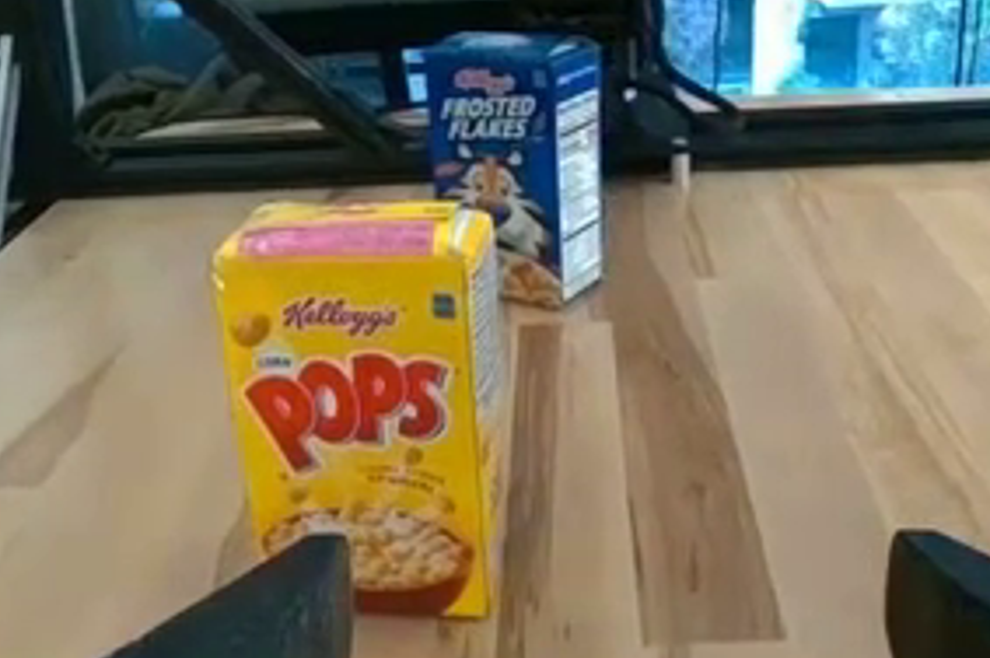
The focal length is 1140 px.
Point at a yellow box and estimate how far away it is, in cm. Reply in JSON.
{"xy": [358, 316], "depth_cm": 31.7}
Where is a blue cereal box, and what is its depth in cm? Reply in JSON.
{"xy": [515, 103], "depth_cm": 52.7}
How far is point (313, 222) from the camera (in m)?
0.318
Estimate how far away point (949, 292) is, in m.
0.559
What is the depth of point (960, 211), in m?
0.655
